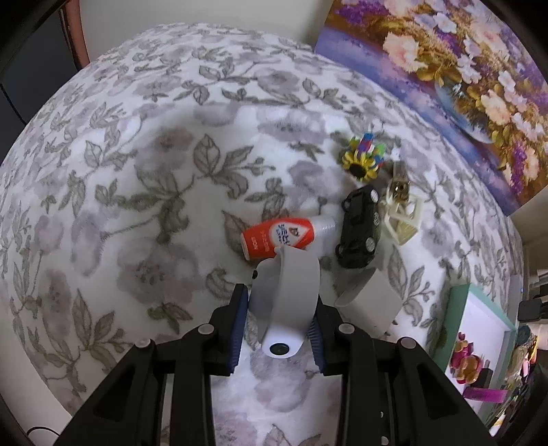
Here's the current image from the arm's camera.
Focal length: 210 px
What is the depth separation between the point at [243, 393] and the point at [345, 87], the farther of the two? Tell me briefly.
My estimate is 12.6 centimeters.

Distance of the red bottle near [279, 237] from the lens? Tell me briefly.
14.7 centimeters from the camera.

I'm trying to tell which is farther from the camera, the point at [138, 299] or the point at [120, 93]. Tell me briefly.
The point at [120, 93] is more distant.

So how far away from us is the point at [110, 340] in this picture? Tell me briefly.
It's roughly 11.8 centimeters from the lens.

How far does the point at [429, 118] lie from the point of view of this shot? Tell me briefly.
It's about 26.8 centimeters away.

